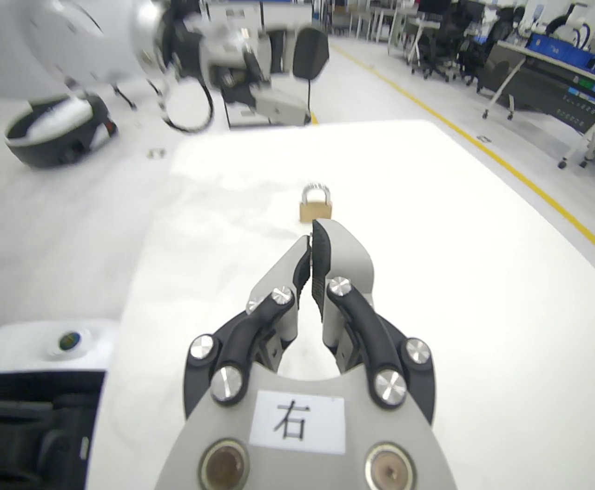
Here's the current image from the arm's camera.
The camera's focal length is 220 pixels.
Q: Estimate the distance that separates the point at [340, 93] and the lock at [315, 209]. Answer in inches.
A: Roughly 131.5 inches in a straight line.
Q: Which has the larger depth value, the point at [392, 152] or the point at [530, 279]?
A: The point at [392, 152] is further away.
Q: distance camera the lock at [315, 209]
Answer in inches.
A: Estimated at 11.9 inches.
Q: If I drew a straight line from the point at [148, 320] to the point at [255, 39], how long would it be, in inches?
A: Best guess: 12.0 inches.
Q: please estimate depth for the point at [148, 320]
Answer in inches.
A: About 8.8 inches.
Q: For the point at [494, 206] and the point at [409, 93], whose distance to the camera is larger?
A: the point at [409, 93]
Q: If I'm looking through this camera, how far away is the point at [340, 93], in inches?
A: Roughly 118.6 inches from the viewpoint.
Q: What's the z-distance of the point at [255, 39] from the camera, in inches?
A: Somewhere near 8.2 inches.
